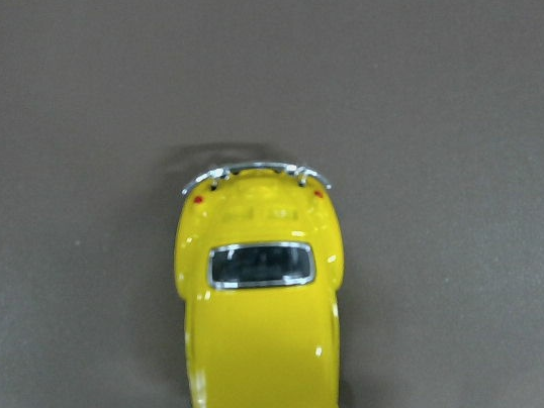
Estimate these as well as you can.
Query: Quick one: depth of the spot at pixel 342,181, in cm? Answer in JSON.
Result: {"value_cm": 15.4}
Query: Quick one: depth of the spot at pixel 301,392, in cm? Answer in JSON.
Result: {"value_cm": 11.8}
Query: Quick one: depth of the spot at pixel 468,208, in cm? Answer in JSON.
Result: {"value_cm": 15.7}
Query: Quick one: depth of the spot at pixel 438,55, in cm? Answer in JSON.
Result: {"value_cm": 15.0}
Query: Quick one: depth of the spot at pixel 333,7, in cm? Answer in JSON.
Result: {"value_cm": 14.7}
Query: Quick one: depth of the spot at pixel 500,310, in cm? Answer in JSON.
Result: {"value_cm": 16.2}
